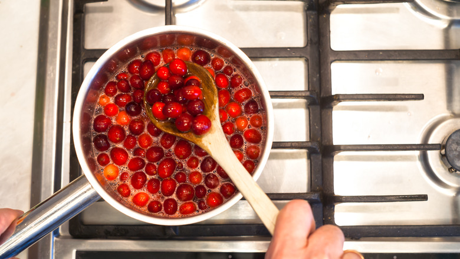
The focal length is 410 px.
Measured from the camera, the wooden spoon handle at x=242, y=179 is 0.362 metres away.
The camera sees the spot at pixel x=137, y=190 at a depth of 0.430 metres.
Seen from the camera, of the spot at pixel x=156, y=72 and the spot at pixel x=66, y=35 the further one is the spot at pixel x=66, y=35.
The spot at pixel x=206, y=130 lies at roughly 0.379 metres from the camera.
